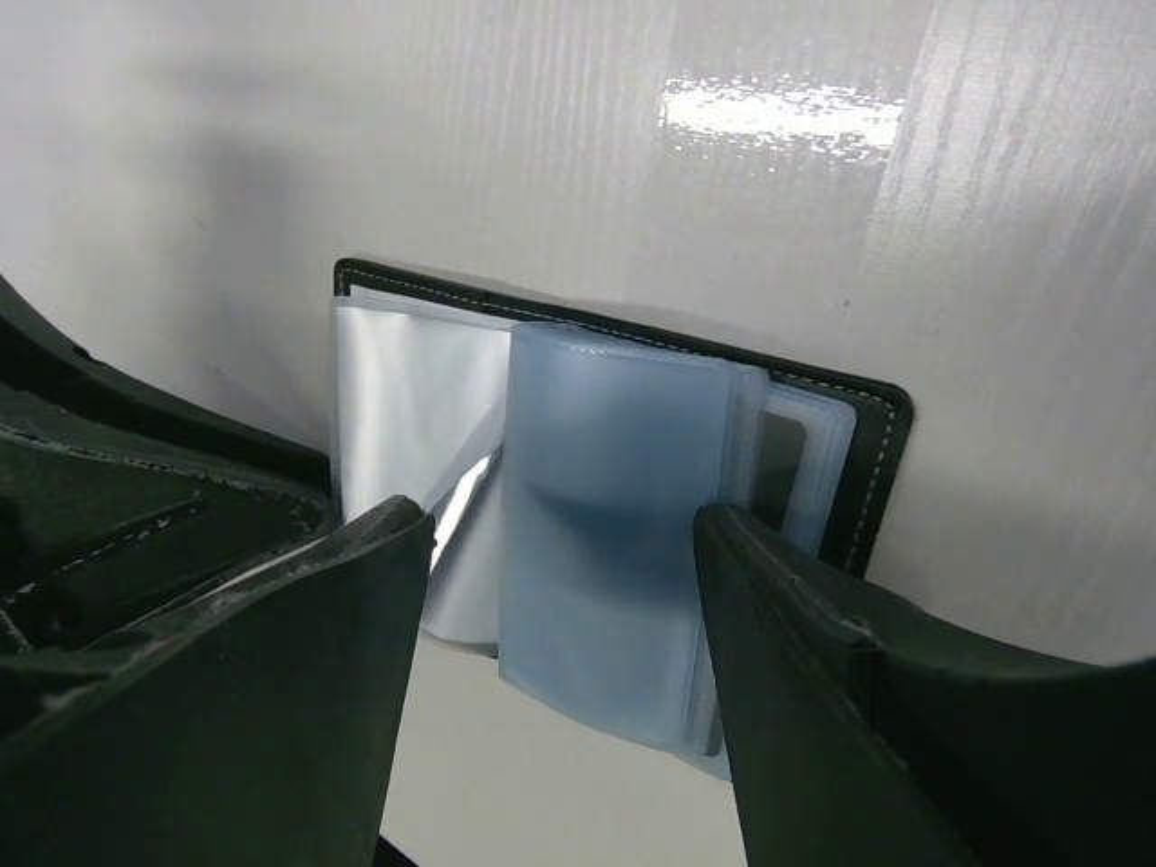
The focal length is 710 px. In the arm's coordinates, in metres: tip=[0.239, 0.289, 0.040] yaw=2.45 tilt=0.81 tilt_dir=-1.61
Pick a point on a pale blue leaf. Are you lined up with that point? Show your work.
Pale blue leaf: pixel (605, 524)
Going straight down, the gripper lands at: (595, 497)
Gap right in the image ≈ 0.002 m
Gap up in the image ≈ -0.007 m
Image right, in the arm's axes = (cos(yaw), sin(yaw)) = (cos(2.45), sin(2.45)) = (-0.770, 0.638)
Image up, in the arm's axes = (-sin(yaw), cos(yaw)) = (-0.638, -0.770)
Move = gap right * image right + gap up * image up = 0.002 * (-0.770, 0.638) + (-0.007) * (-0.638, -0.770) = (0.003, 0.007) m
Target = tip + move = (0.239, 0.289) + (0.003, 0.007) = (0.242, 0.296) m
Length of the move = sqrt(0.003^2 + 0.007^2) = 0.008 m
Lined up (within 0.02 m)? 0.008 < 0.02, so yes
